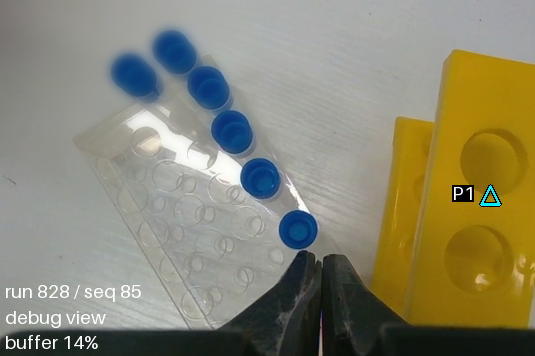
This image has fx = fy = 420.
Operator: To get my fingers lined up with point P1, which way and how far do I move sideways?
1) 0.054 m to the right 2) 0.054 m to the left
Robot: 1)
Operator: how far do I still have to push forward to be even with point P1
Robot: 0.008 m
